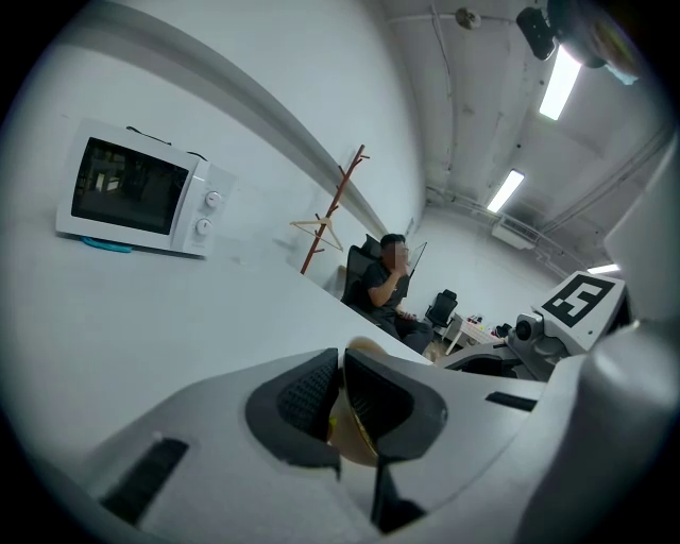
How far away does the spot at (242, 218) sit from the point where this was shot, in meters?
approximately 0.86 m
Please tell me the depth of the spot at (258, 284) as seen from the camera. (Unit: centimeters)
approximately 43 cm
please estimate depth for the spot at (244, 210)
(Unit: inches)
approximately 33 in
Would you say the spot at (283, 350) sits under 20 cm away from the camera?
no
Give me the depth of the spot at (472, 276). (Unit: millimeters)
approximately 3273 mm
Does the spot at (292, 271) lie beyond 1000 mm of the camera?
no
